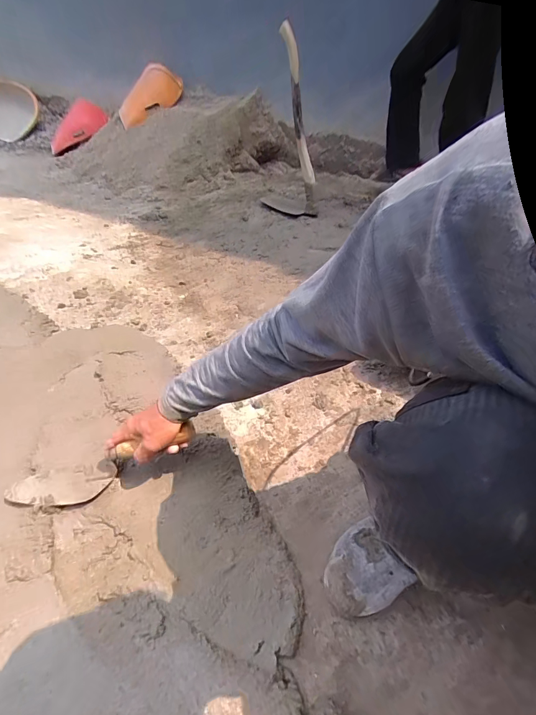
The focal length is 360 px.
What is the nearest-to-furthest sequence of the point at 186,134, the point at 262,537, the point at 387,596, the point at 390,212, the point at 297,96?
the point at 390,212
the point at 387,596
the point at 262,537
the point at 297,96
the point at 186,134

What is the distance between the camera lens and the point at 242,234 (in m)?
1.550

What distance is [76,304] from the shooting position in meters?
0.965

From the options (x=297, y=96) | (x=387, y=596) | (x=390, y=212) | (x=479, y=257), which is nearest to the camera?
(x=479, y=257)

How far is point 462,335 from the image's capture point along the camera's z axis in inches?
8.57

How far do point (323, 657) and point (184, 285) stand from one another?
0.915m

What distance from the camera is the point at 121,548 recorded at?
0.508 m

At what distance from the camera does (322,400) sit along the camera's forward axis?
76.3 centimetres

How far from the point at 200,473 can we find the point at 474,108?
181.7cm

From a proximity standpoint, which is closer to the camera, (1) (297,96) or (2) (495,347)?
(2) (495,347)

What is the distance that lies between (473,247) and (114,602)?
0.546 m

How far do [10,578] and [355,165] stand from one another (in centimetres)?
239.0

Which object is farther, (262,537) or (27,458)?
(27,458)

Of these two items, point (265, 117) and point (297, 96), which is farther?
point (265, 117)

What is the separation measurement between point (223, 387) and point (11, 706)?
404 millimetres

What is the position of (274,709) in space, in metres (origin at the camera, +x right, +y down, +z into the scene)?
(0.007, 0.390, 0.393)

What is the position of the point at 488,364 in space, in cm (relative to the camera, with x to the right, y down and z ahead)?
(13.2, 0.4, 21.3)

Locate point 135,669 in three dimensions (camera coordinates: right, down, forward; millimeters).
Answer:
(-150, 355, 405)

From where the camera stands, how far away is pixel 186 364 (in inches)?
31.91

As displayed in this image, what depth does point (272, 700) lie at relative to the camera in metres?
0.399

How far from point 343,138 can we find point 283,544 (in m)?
2.241

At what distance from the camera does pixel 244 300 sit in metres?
1.015

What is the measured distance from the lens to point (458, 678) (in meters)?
0.444
